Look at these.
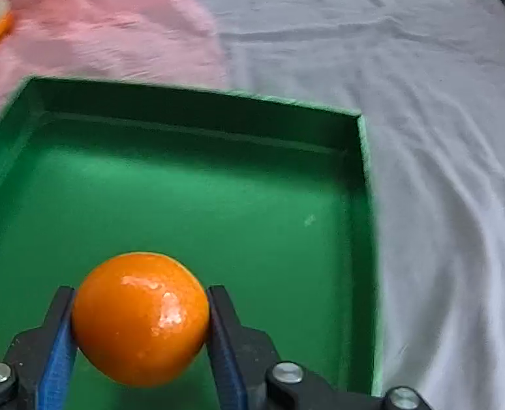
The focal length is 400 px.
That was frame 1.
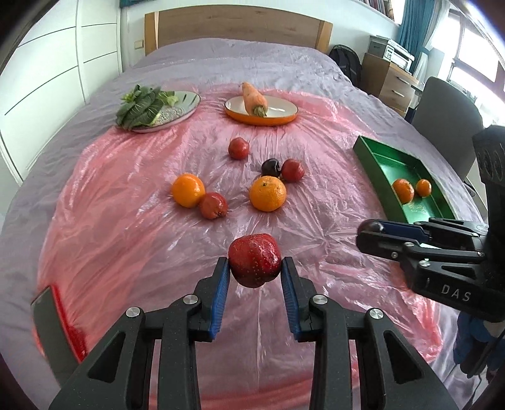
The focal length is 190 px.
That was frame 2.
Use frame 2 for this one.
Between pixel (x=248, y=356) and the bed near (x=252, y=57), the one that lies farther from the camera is the bed near (x=252, y=57).
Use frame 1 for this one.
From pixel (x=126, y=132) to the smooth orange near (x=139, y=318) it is 18.2 cm.
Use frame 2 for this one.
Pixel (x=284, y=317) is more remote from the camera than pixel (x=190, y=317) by 8.8 cm.
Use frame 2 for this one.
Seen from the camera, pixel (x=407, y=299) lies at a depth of 16.5 cm.
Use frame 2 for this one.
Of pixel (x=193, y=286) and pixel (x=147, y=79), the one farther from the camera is pixel (x=147, y=79).
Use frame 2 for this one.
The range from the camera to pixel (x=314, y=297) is 7.8 cm.
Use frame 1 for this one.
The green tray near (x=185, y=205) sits 22.2 cm from the camera.
